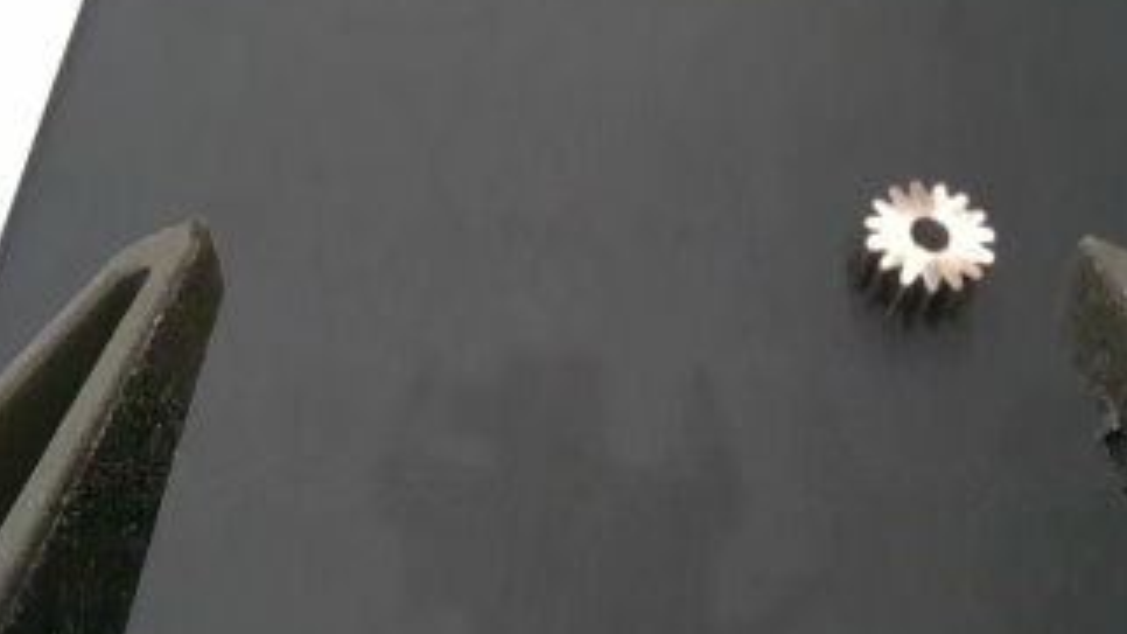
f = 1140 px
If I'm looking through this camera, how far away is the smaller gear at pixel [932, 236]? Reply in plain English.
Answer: In camera coordinates, the smaller gear at pixel [932, 236] has a depth of 45 cm.
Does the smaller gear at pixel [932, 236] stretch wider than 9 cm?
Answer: No.
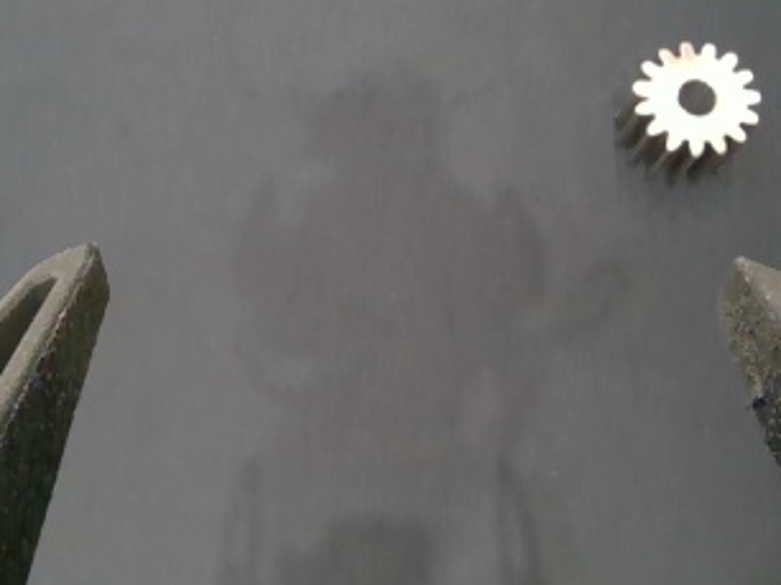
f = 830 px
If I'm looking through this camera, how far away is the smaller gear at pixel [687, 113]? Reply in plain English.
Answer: In camera coordinates, the smaller gear at pixel [687, 113] has a depth of 33 cm.
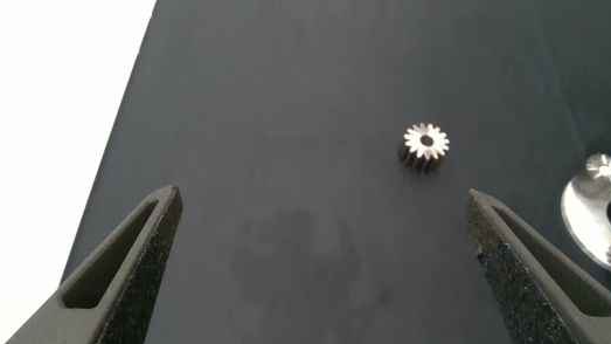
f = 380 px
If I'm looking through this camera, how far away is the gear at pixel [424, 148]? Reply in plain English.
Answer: In camera coordinates, the gear at pixel [424, 148] has a depth of 42 cm.
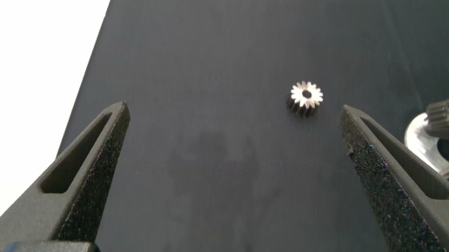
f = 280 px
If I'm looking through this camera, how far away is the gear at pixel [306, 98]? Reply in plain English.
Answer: In camera coordinates, the gear at pixel [306, 98] has a depth of 44 cm.
